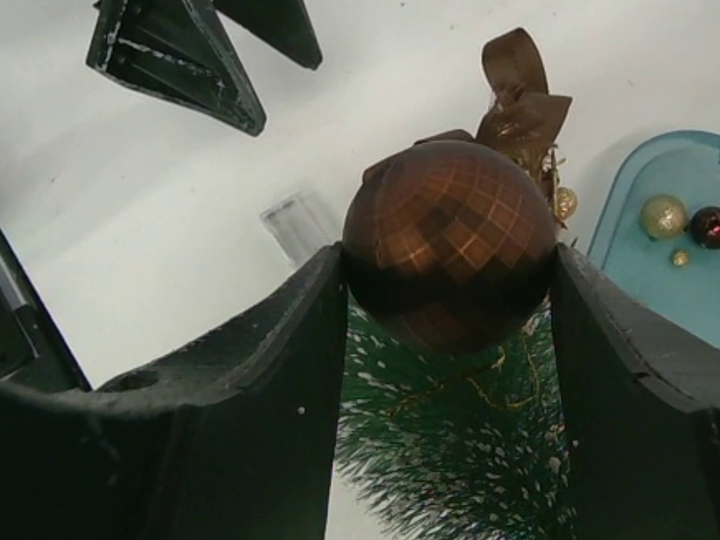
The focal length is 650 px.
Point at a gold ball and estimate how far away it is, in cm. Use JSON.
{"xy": [664, 216], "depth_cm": 53.6}
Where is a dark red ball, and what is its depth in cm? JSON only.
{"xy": [714, 227], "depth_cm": 53.7}
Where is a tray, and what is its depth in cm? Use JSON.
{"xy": [714, 297], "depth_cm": 54.2}
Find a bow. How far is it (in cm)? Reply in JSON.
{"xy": [518, 100], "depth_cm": 26.2}
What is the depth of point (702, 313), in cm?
53.5
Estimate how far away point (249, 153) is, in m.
0.55
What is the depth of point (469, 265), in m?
0.13
